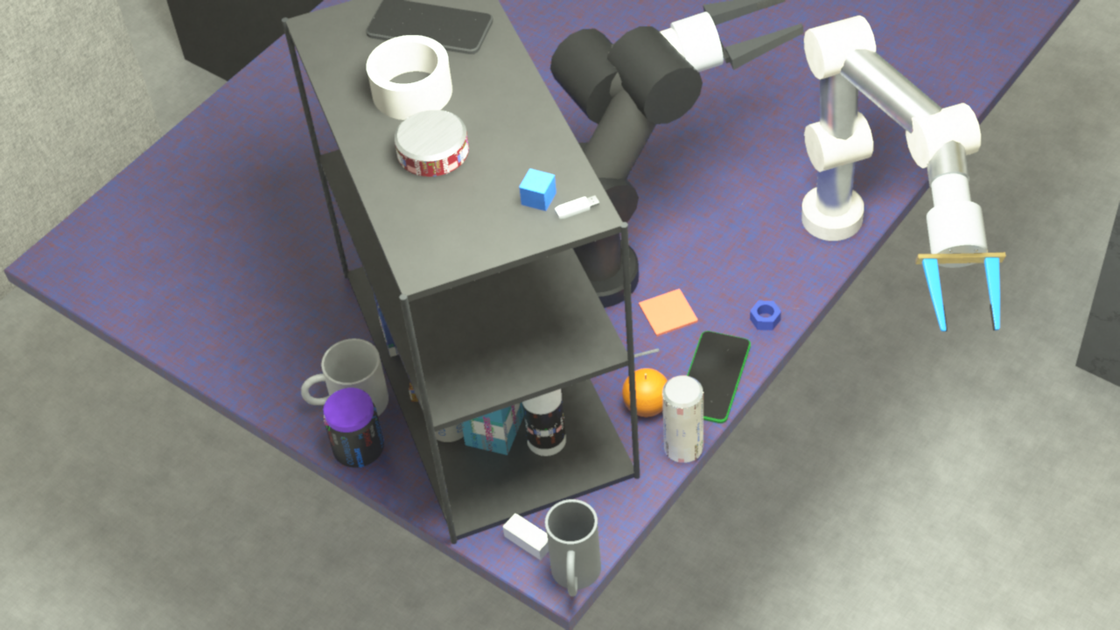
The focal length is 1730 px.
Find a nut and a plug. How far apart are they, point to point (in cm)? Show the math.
Nut: pixel (765, 321), depth: about 248.1 cm
Plug: pixel (576, 207), depth: about 196.8 cm
Offset across the image: about 30.6 cm
Depth offset = 248.1 - 196.8 = 51.3 cm
Distance = sqrt(offset across the image^2 + depth offset^2) = sqrt(30.6^2 + 51.3^2) = 59.7 cm
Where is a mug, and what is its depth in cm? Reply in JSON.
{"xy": [351, 372], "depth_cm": 247.0}
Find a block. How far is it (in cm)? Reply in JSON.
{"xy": [537, 190], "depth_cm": 196.0}
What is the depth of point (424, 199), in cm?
200.6
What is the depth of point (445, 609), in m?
3.200
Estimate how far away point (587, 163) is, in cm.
202.6
